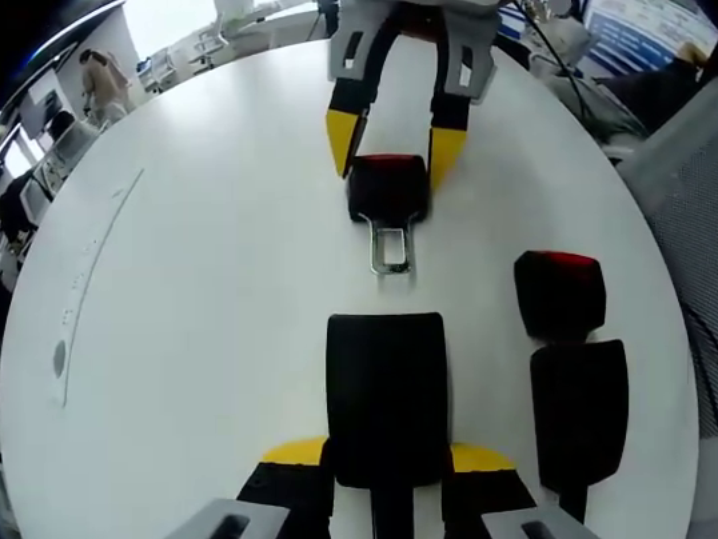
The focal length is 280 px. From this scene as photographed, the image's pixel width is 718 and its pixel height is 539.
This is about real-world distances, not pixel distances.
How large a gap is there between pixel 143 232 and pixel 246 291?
0.480ft

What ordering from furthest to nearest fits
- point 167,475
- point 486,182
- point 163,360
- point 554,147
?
point 554,147
point 486,182
point 163,360
point 167,475

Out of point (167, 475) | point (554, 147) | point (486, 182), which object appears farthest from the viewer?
point (554, 147)

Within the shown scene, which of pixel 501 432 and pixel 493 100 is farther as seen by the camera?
pixel 493 100

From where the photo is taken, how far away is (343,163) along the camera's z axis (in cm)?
18.5

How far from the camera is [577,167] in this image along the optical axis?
20.2 cm

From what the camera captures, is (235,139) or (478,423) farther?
(235,139)

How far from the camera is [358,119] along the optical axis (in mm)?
162

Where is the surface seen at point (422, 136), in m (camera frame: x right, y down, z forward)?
(0.052, -0.116, 0.220)

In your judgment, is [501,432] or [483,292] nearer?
[501,432]

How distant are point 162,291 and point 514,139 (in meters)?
0.322

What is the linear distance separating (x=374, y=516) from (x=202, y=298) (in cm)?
15.4

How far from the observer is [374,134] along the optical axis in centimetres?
22.5

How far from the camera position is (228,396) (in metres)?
0.128

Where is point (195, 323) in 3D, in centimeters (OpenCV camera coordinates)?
(-10.2, 3.0, 15.1)

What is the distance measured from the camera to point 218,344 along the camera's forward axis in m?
0.143

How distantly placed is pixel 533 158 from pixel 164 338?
0.321 m

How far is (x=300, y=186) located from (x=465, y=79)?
13.3 centimetres

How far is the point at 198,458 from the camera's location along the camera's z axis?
110 millimetres

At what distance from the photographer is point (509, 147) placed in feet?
0.697

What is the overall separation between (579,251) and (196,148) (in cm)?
37.0

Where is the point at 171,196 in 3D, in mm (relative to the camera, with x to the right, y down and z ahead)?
(-177, -74, 218)

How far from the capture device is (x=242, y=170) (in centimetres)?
21.8
